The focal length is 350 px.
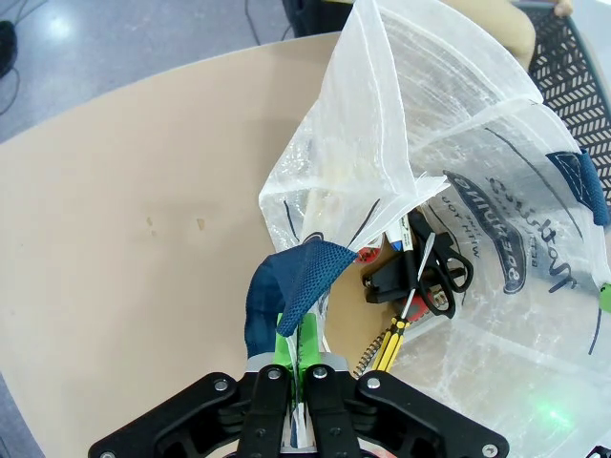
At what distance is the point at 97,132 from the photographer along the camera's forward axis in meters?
0.352

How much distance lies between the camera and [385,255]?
370 millimetres

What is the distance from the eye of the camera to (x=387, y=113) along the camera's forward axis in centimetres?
11.1

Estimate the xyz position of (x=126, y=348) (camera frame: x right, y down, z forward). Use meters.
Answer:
(-0.211, 0.136, 0.358)

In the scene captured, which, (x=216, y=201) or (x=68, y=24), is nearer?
(x=216, y=201)

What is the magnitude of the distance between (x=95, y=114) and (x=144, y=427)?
400 mm

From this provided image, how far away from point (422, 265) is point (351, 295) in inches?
3.33

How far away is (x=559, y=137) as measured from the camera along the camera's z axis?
0.149 m

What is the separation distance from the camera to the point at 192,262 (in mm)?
370

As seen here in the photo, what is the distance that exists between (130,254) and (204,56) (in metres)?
1.168

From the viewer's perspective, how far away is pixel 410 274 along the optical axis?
1.121 feet

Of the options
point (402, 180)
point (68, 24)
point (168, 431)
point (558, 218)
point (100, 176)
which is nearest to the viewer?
point (168, 431)

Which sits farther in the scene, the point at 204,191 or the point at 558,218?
the point at 204,191

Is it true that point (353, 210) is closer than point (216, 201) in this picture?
Yes

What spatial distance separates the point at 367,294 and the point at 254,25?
133.2 centimetres

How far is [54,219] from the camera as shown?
0.345 metres

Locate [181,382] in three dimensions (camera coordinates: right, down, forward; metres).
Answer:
(-0.146, 0.176, 0.368)

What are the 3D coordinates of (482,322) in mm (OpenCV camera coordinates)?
(189, 94, 329)

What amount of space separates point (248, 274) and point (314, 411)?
301mm

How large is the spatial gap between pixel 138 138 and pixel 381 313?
34.4 centimetres

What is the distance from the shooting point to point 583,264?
0.186 meters

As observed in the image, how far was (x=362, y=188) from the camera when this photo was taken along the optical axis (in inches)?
4.88

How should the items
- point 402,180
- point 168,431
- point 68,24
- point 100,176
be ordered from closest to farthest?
point 168,431, point 402,180, point 100,176, point 68,24
